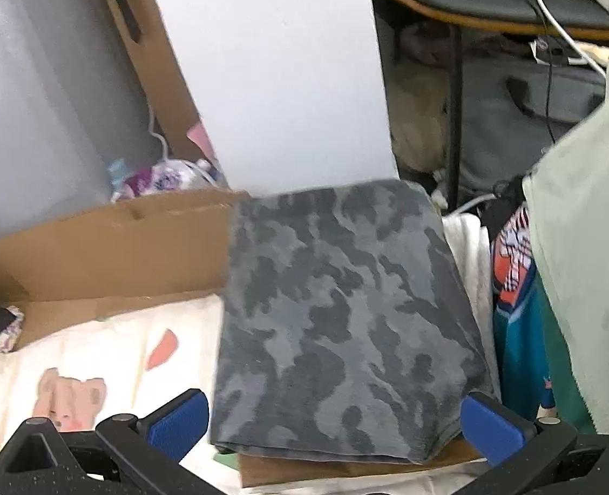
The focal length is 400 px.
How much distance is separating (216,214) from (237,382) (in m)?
0.266

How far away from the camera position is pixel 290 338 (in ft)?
1.272

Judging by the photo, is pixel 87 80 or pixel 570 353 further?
pixel 87 80

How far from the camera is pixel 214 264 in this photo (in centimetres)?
64.7

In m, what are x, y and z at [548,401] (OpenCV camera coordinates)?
(0.200, 0.124, 0.267)

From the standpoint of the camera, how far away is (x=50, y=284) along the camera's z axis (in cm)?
81.8

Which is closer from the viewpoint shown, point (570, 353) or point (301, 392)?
point (570, 353)

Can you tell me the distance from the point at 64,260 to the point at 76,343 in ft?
0.575

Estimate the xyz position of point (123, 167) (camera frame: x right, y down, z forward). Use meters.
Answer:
(-0.350, -0.162, 0.711)

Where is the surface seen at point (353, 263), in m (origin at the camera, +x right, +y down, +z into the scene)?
(0.054, 0.017, 0.435)

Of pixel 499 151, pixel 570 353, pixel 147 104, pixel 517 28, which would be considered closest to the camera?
pixel 570 353

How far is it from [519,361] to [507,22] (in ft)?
1.464

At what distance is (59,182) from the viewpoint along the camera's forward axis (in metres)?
0.684

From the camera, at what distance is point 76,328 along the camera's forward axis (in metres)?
0.748

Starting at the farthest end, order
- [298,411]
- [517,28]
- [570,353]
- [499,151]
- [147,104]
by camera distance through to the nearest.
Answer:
1. [147,104]
2. [499,151]
3. [517,28]
4. [298,411]
5. [570,353]

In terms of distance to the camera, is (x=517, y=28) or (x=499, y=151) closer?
(x=517, y=28)

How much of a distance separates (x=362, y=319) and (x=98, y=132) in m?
0.651

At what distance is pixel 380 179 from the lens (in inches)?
19.62

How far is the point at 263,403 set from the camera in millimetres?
335

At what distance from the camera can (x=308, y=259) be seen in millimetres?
457

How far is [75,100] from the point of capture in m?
0.637

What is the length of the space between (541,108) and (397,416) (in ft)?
1.798

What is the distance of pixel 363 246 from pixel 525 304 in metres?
0.195
